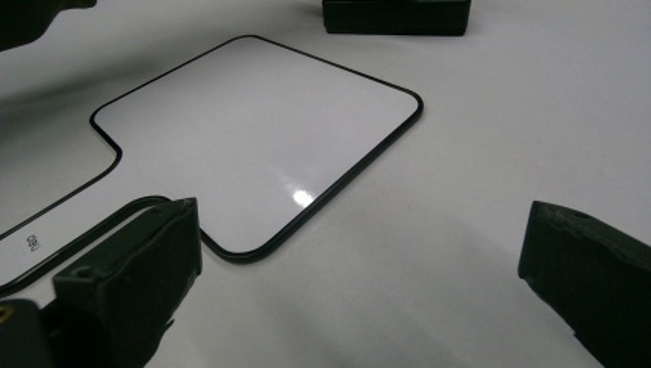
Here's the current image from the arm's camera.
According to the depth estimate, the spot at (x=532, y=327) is thirteen centimetres from the camera.
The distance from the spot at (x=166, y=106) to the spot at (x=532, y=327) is twenty-six centimetres.
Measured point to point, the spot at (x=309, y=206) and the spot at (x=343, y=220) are two centimetres apart.
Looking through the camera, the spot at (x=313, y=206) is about seventeen centimetres away.
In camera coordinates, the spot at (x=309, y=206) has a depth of seventeen centimetres.
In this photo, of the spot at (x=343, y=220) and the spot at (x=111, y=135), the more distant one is the spot at (x=111, y=135).
